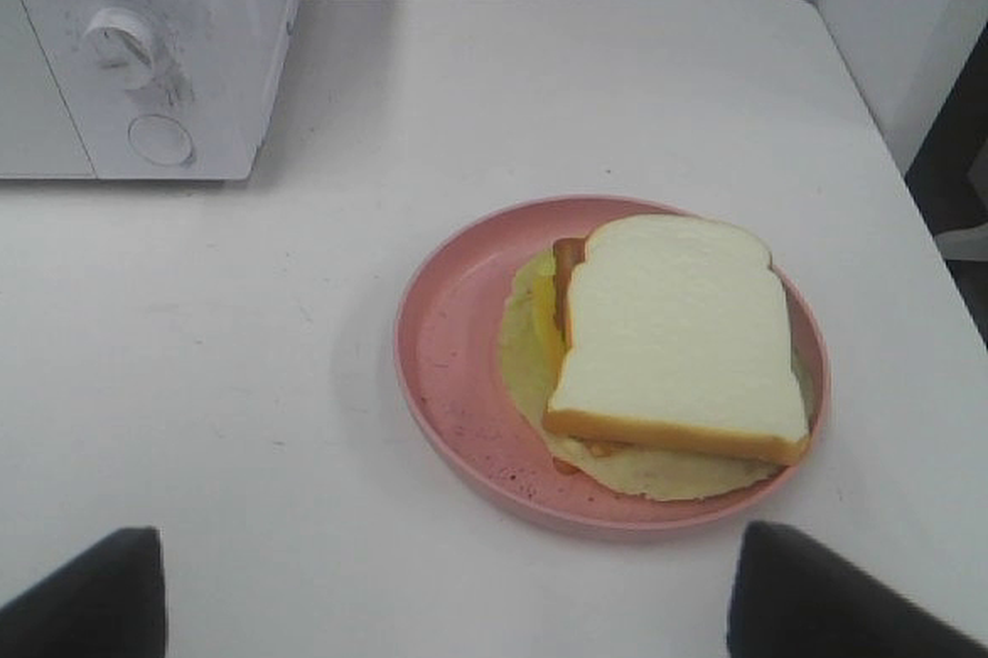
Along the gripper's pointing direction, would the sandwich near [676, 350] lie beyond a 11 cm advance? yes
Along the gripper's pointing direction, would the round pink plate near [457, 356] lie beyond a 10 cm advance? yes
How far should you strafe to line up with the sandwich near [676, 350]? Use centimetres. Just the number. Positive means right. 10.9
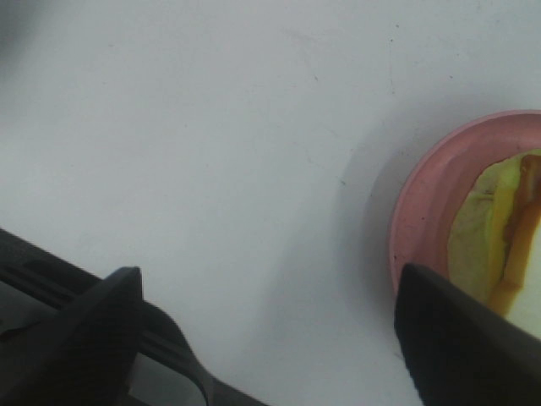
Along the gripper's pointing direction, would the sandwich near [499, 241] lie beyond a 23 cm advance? no
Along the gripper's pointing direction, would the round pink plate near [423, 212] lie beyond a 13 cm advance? yes
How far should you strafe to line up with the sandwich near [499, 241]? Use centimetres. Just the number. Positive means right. 15.6
